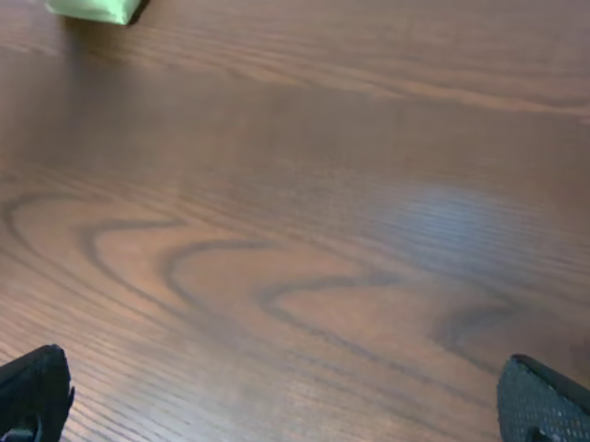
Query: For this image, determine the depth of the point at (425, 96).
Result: It's roughly 426 mm from the lens.
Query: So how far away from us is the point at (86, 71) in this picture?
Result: That's 541 mm.
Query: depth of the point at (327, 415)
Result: The depth is 307 mm.
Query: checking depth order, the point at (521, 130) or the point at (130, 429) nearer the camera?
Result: The point at (130, 429) is closer.
